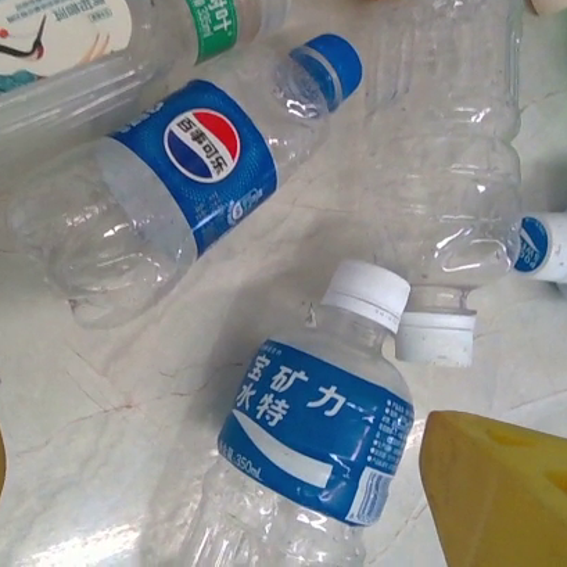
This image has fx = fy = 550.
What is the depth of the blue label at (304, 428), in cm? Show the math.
Real size ≈ 6.0 cm
Endpoints: (235, 398), (395, 469)
Size in the image = √((395 − 235)² + (469 − 398)²) = 175 px
Distance = focal length × real size / size in the image = 550 × 6.0 / 175 = 18.9 cm
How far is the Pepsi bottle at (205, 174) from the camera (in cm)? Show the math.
Real size ≈ 5.1 cm
Endpoints: (157, 104), (239, 223)
Size in the image = √((239 − 157)² + (223 − 104)²) = 145 px
Distance = focal length × real size / size in the image = 550 × 5.1 / 145 = 19.3 cm
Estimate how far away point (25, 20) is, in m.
0.174
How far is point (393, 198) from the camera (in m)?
0.225
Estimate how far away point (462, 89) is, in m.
0.218
